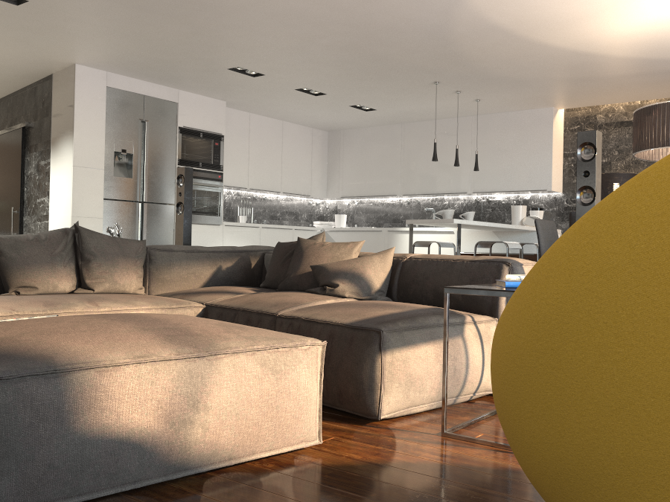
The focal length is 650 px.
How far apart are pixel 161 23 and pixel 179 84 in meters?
2.09

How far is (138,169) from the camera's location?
7.47 m

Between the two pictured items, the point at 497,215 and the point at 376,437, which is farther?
the point at 497,215

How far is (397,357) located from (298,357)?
565 mm

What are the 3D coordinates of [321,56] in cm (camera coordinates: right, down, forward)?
(-12, -183, 621)

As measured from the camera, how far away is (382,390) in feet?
8.48

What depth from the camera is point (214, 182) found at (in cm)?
826

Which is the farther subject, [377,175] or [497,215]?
[377,175]

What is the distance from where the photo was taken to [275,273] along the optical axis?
4.18m

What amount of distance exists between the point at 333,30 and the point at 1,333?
13.3ft

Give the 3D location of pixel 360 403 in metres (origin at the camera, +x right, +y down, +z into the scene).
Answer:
(0.10, 0.61, 2.62)

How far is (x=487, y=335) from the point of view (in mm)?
2985

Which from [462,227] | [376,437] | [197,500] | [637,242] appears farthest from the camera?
[462,227]

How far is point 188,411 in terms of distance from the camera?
6.31 feet

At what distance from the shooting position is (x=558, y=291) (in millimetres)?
978

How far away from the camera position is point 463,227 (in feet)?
22.8

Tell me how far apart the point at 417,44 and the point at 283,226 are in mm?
4022

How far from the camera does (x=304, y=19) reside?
17.1 feet

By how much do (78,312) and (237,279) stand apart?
1397 millimetres

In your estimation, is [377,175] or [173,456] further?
[377,175]

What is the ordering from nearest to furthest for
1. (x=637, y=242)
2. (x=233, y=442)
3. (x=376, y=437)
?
1. (x=637, y=242)
2. (x=233, y=442)
3. (x=376, y=437)

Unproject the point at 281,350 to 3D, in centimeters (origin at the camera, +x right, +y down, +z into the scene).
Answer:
(-17, 32, 216)

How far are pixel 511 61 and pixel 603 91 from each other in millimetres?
1603
